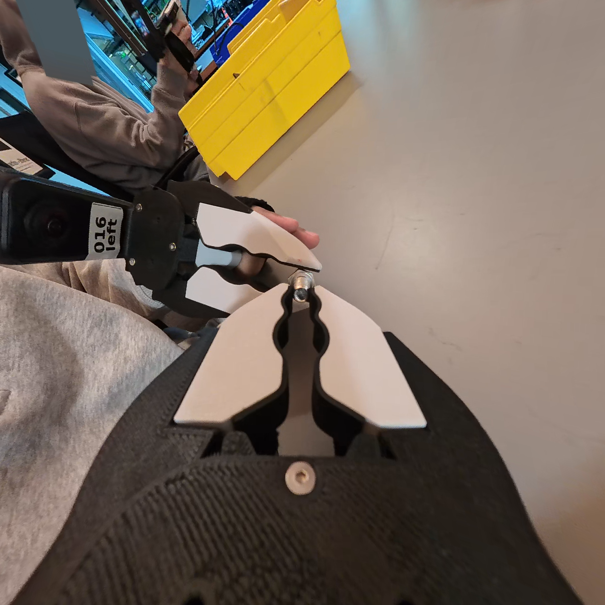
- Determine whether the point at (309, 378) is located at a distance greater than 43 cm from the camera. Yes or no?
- no
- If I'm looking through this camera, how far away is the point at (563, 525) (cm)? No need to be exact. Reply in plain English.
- The point at (563, 525) appears at a camera distance of 10 cm.
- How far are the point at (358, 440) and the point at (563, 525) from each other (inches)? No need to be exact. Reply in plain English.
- From the point at (358, 440) to the point at (563, 525) it is 5 in.
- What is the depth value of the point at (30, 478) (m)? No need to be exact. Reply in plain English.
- The point at (30, 478) lies at roughly 0.16 m from the camera.
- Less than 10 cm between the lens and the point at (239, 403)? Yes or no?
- yes
